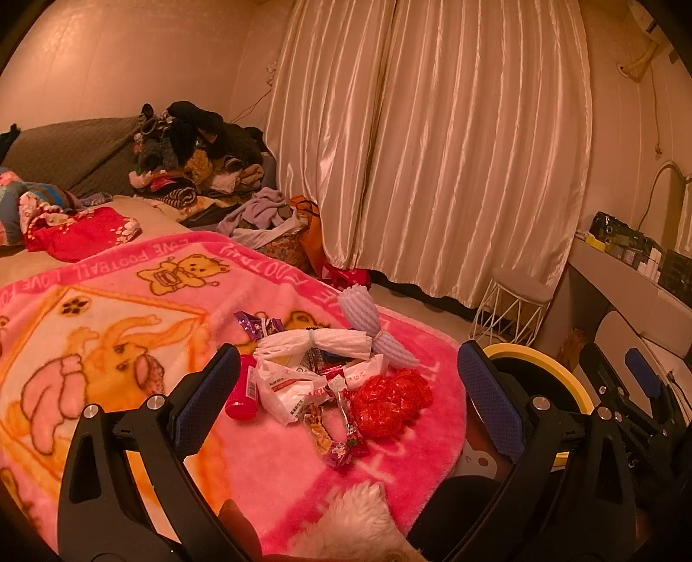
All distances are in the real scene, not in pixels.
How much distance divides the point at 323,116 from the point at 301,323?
1520 millimetres

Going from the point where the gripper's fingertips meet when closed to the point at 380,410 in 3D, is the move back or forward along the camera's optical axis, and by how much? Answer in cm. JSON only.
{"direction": "forward", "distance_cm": 11.2}

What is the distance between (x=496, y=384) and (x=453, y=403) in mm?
317

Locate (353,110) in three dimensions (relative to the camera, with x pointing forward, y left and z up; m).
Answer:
(1.361, -0.045, 0.971)

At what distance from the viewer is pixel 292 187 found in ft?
6.106

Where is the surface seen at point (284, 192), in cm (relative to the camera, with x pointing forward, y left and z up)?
(188.1, 45.5, 61.7)

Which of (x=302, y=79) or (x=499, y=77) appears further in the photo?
(x=302, y=79)

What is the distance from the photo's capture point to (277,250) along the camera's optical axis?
1490mm

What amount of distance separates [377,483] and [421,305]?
152.9 cm

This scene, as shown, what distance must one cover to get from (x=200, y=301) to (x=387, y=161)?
4.358 feet

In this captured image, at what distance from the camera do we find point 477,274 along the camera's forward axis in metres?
1.394

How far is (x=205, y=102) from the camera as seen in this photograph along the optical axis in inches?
72.63

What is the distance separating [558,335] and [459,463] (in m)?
1.510

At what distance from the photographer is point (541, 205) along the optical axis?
1.109 meters

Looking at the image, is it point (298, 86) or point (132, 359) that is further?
point (298, 86)

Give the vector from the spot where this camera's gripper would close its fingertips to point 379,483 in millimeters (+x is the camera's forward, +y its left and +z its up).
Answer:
(47, -29, -147)

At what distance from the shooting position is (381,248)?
164.2 centimetres

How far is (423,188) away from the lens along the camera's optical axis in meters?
1.408

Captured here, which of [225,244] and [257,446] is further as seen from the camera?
[225,244]

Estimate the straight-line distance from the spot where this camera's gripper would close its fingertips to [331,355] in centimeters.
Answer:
19.2

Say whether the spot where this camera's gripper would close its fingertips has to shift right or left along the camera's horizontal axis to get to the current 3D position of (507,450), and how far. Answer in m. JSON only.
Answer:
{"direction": "right", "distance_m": 0.050}

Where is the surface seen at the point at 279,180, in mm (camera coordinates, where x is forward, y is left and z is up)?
(1862, 499, 711)

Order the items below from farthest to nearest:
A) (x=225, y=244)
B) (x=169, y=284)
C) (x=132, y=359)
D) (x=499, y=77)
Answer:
1. (x=499, y=77)
2. (x=225, y=244)
3. (x=169, y=284)
4. (x=132, y=359)

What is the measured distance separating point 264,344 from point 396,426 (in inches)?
7.08

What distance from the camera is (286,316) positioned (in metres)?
0.451

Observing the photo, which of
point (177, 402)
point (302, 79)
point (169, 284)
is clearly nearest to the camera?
point (177, 402)

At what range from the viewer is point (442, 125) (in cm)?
124.5
